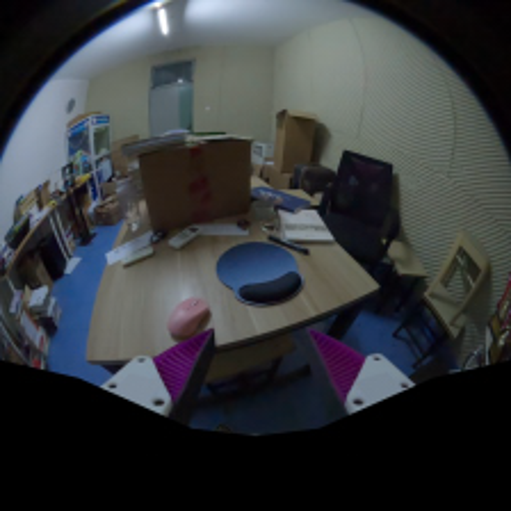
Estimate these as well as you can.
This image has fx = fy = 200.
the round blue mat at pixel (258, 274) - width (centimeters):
21.8
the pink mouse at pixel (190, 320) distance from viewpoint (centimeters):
37.9
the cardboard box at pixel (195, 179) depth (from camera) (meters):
0.650
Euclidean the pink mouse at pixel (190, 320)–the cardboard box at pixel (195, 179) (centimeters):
49.2
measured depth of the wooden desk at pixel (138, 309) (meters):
0.420
